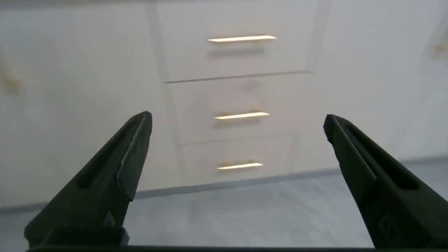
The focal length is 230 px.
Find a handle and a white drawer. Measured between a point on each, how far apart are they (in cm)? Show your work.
Handle: pixel (259, 38), depth ≈ 53.3 cm
White drawer: pixel (278, 95), depth ≈ 66.1 cm
Difference in the image plane ≈ 14.0 cm
Depth difference = 66.1 - 53.3 = 12.8 cm
Distance = √(difference in the image plane² + depth difference²) = √(14.0² + 12.8²) = 19.0 cm
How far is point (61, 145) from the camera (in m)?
0.680
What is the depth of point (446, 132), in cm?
87.3
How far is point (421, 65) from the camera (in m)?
0.653
